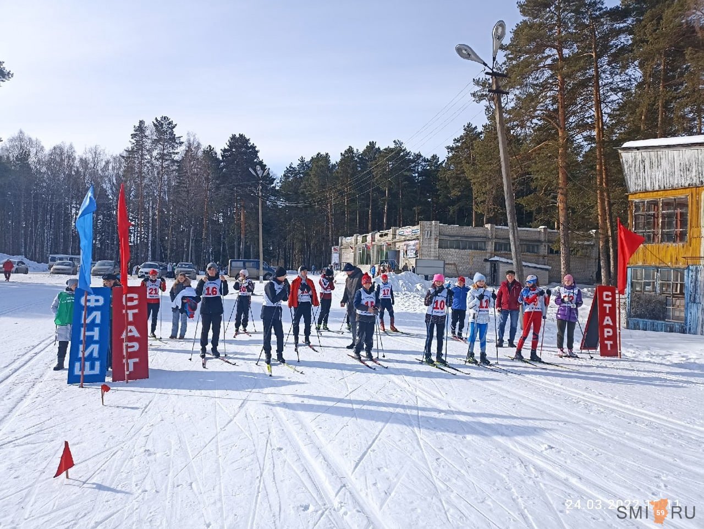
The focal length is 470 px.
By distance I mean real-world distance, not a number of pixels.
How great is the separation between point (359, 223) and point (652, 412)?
6067 centimetres

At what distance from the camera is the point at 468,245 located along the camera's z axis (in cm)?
4069

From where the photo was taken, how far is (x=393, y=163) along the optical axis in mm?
59625

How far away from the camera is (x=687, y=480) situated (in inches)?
178

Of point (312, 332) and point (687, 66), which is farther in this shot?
point (687, 66)

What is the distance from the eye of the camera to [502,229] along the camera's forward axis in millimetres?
41594

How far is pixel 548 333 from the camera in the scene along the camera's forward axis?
15.0 meters

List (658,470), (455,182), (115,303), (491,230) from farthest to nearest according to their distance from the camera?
(455,182) → (491,230) → (115,303) → (658,470)

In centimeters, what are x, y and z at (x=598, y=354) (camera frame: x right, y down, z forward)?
(610, 223, 1176)

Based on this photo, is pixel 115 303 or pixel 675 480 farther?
pixel 115 303

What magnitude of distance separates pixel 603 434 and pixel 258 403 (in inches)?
175

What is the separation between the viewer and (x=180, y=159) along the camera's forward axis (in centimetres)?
5697

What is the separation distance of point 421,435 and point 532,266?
37.3 metres

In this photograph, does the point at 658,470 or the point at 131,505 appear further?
the point at 658,470

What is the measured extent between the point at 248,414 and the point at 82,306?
3360 mm

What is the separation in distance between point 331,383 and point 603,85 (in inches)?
895

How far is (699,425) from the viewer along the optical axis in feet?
20.4

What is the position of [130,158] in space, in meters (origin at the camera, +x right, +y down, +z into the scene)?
(-24.43, -11.65, 52.38)

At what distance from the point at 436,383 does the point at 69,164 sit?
69.5 m

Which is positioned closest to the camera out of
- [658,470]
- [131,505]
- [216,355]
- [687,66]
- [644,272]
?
[131,505]

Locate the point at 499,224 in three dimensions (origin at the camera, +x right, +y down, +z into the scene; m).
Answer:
(17.24, -4.71, 55.62)

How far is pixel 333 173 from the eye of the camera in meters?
65.9

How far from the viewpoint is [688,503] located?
4078mm
